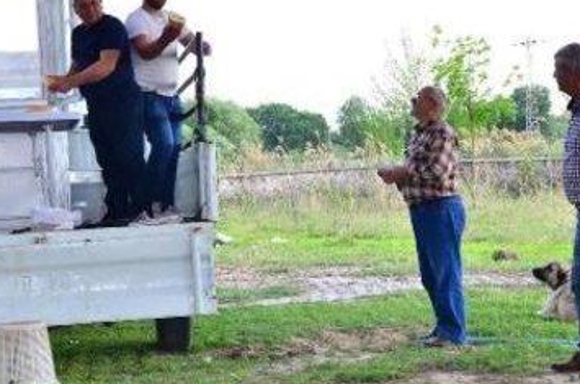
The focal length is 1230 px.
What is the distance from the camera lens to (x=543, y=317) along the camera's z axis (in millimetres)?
9707

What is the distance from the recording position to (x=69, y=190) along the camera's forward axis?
29.2 feet

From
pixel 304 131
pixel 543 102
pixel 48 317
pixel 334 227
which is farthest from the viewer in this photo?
pixel 304 131

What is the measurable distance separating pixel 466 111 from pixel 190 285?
58.9 feet

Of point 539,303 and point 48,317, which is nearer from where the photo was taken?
point 48,317

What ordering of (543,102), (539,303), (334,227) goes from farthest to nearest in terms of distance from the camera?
(543,102) → (334,227) → (539,303)

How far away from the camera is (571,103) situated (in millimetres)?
6976

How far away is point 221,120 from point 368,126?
18.1 meters

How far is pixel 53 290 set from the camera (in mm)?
7690

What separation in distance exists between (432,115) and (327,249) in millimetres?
10116

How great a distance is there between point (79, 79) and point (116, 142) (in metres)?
0.49

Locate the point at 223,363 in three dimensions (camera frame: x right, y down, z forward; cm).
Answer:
(-45, 115, 824)

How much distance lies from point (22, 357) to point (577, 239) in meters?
3.37

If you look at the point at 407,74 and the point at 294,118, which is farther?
the point at 294,118

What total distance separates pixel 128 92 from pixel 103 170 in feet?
1.98

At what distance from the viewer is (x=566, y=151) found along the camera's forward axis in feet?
22.8

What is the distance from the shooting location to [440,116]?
8.38 m

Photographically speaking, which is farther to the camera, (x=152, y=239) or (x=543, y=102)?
(x=543, y=102)

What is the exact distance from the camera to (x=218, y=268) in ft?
52.6

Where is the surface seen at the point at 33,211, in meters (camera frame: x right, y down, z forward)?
(-1.69, 0.13, 8.16)

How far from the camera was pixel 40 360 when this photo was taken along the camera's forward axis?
24.5 ft

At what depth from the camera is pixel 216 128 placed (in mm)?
44954

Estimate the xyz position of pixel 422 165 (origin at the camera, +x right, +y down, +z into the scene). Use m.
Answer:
(0.90, -0.18, 8.32)
